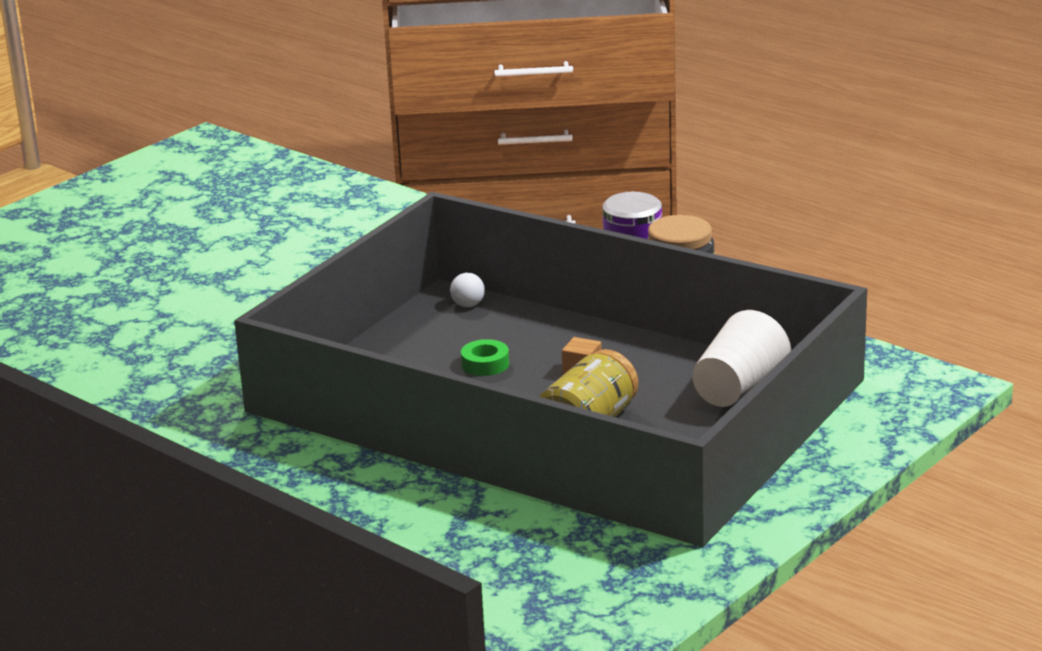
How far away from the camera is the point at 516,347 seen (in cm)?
263.5

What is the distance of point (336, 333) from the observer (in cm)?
263.8

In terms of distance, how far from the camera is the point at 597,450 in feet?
7.413

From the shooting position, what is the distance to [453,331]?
105.50 inches

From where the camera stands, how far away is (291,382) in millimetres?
2467

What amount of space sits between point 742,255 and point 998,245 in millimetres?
513

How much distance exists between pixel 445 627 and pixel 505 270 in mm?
979

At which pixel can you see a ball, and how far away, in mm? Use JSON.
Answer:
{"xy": [467, 290], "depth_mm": 2710}

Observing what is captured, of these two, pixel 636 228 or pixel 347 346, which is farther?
pixel 636 228

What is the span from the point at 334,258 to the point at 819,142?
2.462 metres

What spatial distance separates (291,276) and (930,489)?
1.260 metres

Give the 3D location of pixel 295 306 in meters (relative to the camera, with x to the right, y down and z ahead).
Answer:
(-0.265, -0.022, 2.552)

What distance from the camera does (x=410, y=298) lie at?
2.764 m

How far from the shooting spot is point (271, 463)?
7.951 feet

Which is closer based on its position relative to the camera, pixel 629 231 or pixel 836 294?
pixel 836 294

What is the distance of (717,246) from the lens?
442.3 centimetres

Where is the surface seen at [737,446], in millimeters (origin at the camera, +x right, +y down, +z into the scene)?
(225, 125, 2258)
